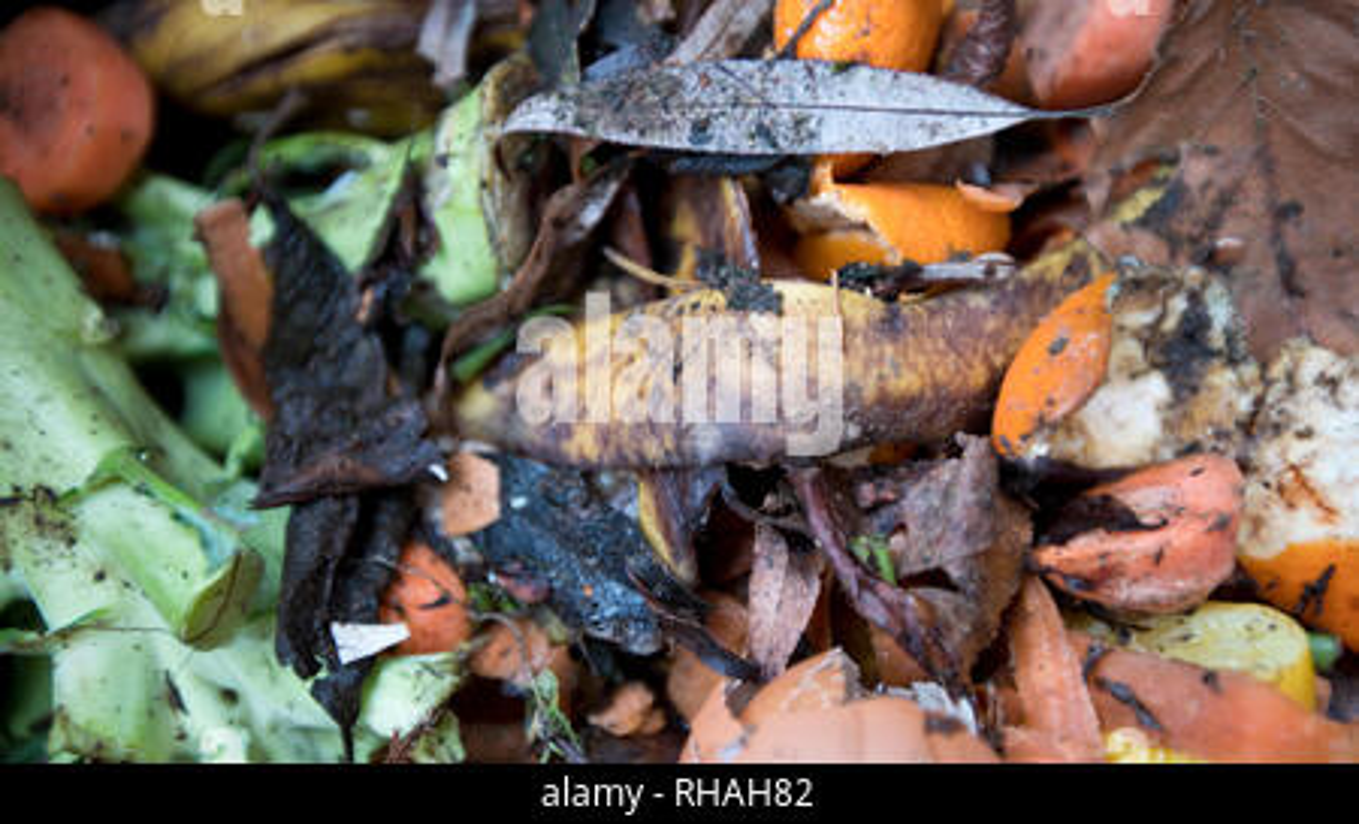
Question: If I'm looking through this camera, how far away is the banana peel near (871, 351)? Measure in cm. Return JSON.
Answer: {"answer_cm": 31.2}

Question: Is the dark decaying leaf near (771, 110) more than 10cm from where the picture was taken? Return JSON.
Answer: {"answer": true}

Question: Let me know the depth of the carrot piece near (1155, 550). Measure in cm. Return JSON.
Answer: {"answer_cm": 29.3}

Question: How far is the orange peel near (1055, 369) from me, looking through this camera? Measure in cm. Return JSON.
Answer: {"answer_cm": 30.0}

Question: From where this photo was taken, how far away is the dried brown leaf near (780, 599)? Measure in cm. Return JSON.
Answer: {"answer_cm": 31.0}

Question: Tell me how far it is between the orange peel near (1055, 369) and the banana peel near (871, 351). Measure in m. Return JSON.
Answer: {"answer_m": 0.041}

